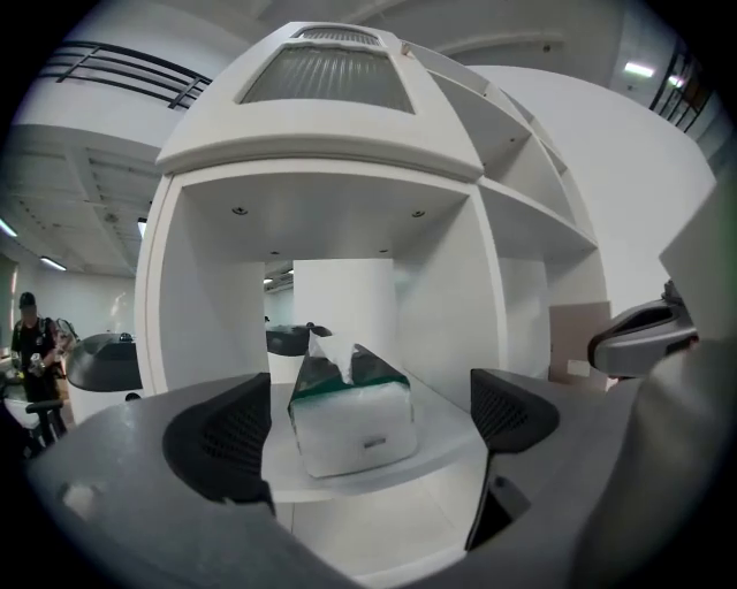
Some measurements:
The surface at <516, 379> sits 2.8 inches from the camera.
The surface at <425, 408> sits 6.8 inches from the camera.
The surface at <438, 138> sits 4.8 inches from the camera.
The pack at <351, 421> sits 4.0 inches from the camera.
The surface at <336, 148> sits 4.2 inches from the camera.
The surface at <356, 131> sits 4.0 inches from the camera.
